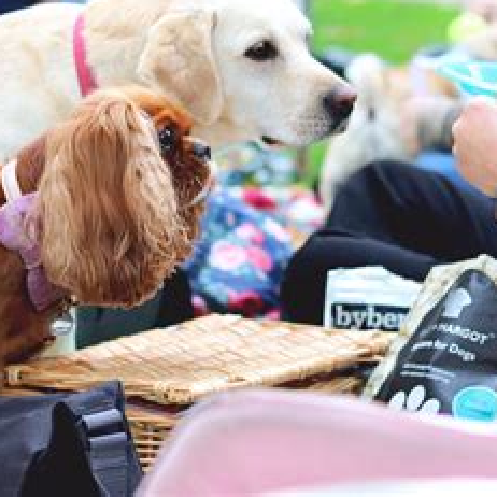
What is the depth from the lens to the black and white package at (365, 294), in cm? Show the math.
Opposite edges: (325, 290), (420, 290)
Actual size across the line of sight ≈ 22.3 cm
Apparent size = 420 - 325 = 95 px
Focal length ≈ 1620 px
Depth = focal length × actual size / apparent size = 1620 × 22.3 / 95 = 380.3 cm
